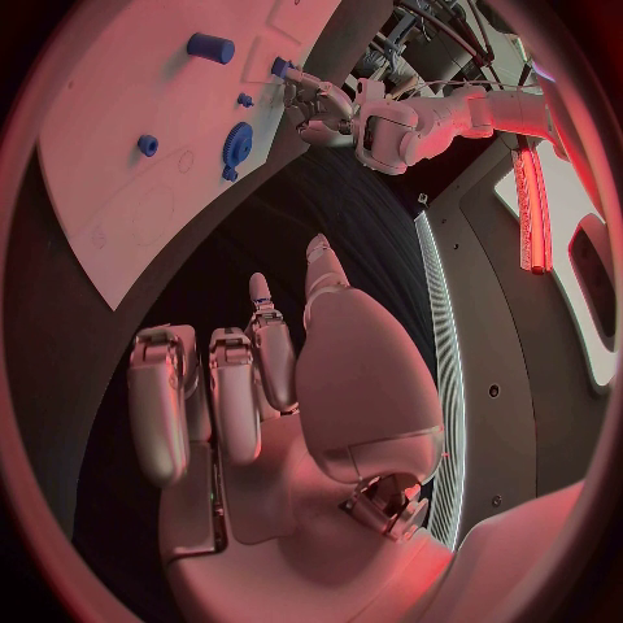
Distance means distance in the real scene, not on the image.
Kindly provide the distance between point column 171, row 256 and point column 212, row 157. around 5.7 inches
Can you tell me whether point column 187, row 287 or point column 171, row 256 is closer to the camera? point column 171, row 256
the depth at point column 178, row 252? around 9.9 inches
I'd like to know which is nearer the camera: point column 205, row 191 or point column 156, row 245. point column 156, row 245
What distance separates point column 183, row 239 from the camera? around 9.8 inches
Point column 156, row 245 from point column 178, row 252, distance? around 3.1 inches
